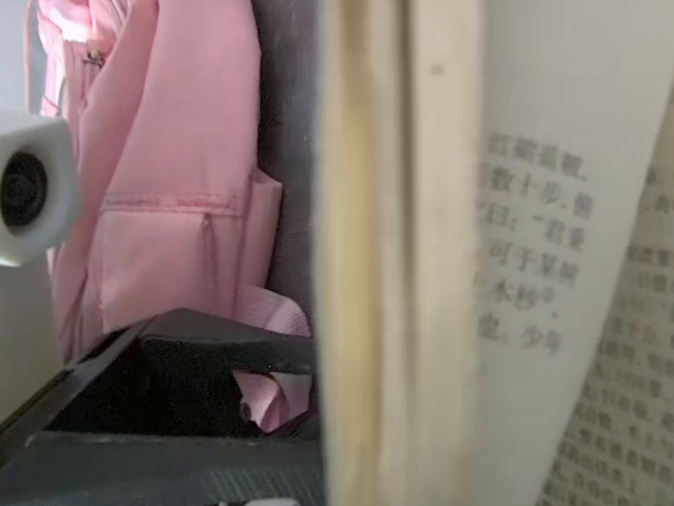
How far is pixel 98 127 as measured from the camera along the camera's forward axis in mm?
246

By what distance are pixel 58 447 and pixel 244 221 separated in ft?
0.359

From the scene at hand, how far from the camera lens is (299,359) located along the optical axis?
0.639 ft

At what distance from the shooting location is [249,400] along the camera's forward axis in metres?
0.211

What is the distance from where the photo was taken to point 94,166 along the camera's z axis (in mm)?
246

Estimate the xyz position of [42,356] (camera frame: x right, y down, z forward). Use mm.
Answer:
(-84, 27, 195)

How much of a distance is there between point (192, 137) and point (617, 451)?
7.43 inches

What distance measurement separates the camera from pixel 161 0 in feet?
0.853

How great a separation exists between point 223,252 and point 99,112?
0.069 meters

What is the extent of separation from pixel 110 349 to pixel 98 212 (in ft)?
0.196

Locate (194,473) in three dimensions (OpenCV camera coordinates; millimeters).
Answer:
(-30, 46, 146)

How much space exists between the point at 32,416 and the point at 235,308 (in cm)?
8.6

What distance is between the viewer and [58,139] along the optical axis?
6.89 inches

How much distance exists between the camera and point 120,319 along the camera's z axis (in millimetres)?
235

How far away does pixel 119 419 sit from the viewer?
0.194 m

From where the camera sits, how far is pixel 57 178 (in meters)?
0.176

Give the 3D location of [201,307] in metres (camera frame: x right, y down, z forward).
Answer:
(-0.049, 0.018, 0.243)
